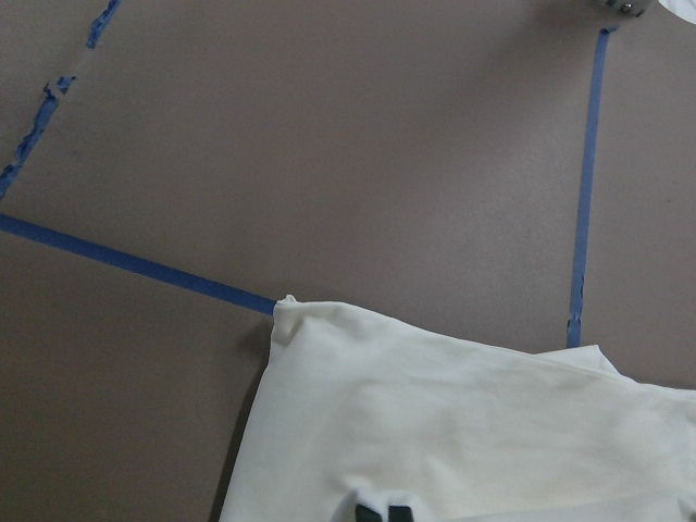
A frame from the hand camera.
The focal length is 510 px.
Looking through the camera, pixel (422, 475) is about 30.6 cm away.
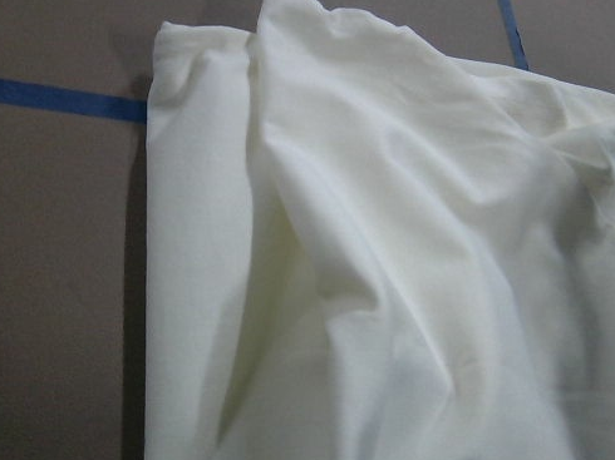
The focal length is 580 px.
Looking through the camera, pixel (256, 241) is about 20.4 cm away.
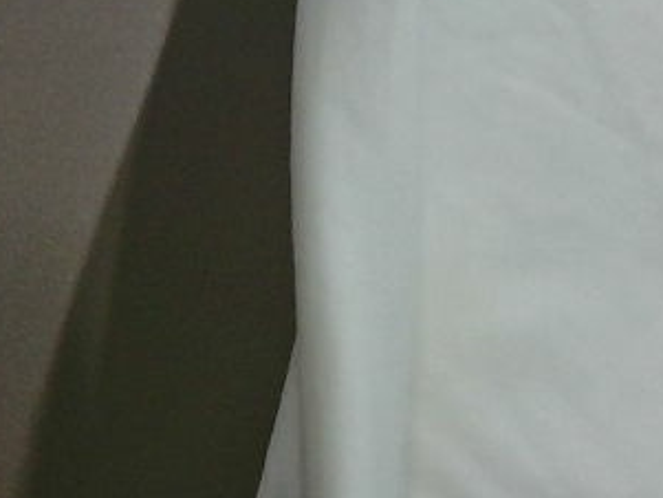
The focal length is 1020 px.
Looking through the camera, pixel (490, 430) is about 22.3 cm away.
